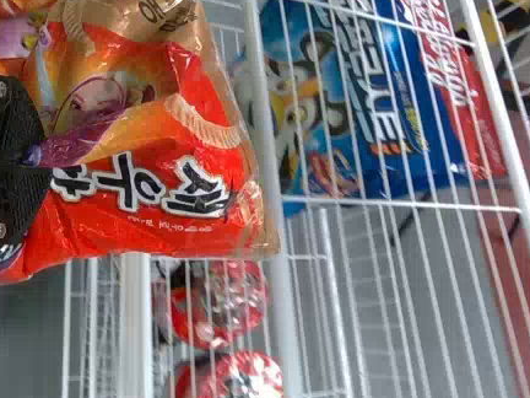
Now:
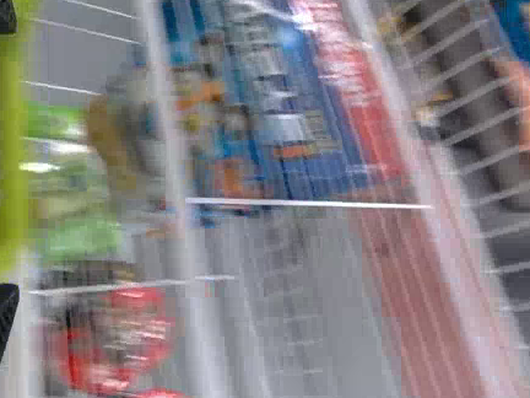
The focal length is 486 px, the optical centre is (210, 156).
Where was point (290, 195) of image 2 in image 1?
[383, 191]
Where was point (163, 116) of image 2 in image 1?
[263, 125]
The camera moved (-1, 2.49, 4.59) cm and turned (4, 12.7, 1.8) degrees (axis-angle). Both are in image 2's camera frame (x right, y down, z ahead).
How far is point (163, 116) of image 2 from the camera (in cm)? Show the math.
In image 1: (263, 125)
Lens distortion: small
Corrected for the turn = (263, 125) rotated by (-4, -12.7, -1.8) degrees = (154, 159)
Parallax in y = 159 − 116 = 43 px
Pixels from centre = 159 − 156 = 3 px
Depth = (focal length × move down − pixels from centre × move ahead) / parallax = (486 × 2.49 − 3 × 4.59) / 43 = (1210.14 − 13.77) / 43 = 1196.37 / 43 = 27.8 cm
